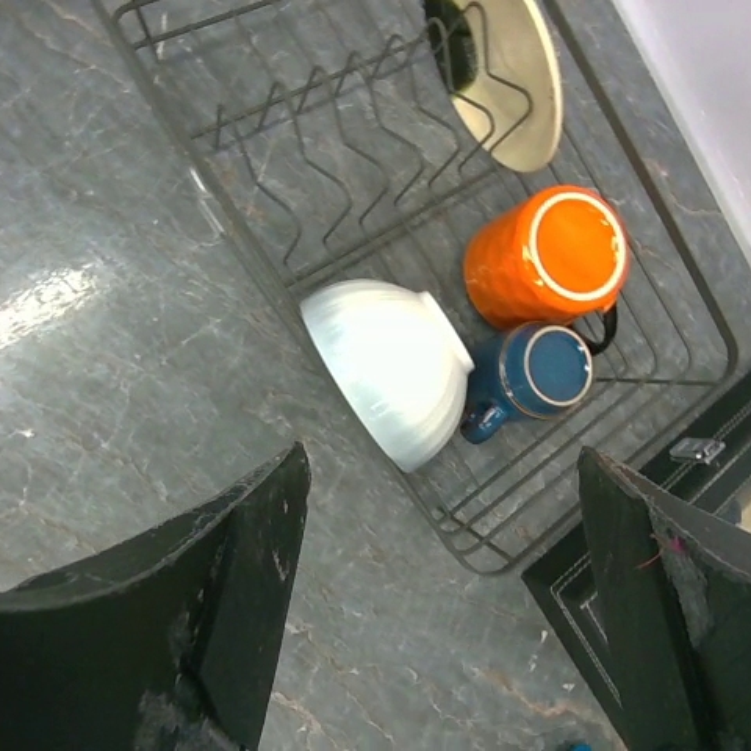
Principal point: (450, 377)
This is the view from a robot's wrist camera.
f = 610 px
Give the dark blue mug's location relative to the fingertip point as (x, y, z) in inches; axes follow the camera with x right, y down, z forward.
=> (2.0, -0.9, 8.8)
Give the vector from the gripper fingertips to the orange cup in inches, in the camera frame with x right, y down, z forward.
=> (2.6, -3.7, 9.1)
